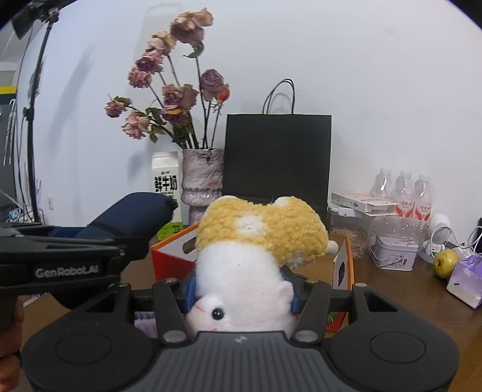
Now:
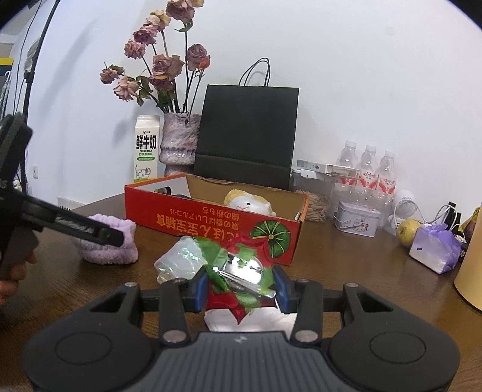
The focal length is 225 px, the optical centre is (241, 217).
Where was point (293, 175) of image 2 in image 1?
[330, 213]
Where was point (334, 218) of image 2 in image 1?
[372, 254]
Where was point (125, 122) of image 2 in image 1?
[140, 154]
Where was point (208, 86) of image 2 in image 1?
[229, 116]
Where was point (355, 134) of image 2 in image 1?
[388, 158]
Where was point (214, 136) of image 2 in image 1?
[241, 174]
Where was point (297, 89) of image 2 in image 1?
[329, 116]
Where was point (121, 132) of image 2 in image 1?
[136, 165]
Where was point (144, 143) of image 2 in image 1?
[163, 185]
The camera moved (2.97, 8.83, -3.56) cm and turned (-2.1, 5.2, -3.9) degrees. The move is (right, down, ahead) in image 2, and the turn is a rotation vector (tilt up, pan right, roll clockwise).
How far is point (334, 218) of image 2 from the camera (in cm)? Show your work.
Same point in image 1: (372, 254)
Lens distortion: too large to triangulate
Depth ≈ 53.8 cm
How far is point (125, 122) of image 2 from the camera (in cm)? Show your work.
Same point in image 1: (140, 154)
Lens distortion: too large to triangulate
Depth ≈ 74.0 cm
